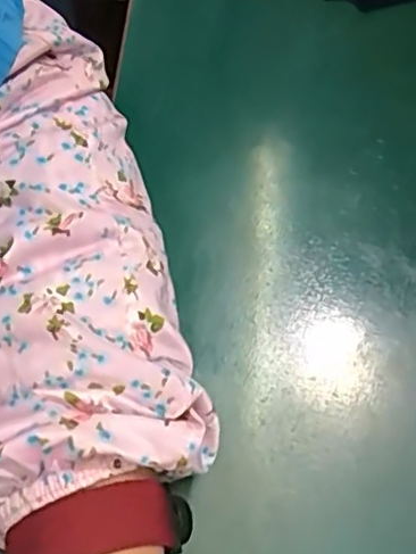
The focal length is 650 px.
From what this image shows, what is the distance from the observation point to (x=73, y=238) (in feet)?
0.82

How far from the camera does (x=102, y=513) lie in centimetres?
22.2

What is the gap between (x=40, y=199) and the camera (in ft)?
0.81

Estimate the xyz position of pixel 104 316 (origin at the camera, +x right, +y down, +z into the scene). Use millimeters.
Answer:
(-39, 13, 246)

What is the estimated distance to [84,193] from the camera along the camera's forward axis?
0.26m

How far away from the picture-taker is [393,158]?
1.225 ft

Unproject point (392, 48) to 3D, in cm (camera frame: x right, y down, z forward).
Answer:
(12.8, -15.8, 42.9)

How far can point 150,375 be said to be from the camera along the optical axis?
234 millimetres

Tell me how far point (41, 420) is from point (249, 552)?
0.392 feet

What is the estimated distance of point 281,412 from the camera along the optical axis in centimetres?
31.4

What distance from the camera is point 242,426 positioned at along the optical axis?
310 millimetres

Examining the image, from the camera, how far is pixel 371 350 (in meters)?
0.33

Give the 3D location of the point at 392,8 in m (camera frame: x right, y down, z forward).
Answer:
(0.126, -0.183, 0.417)
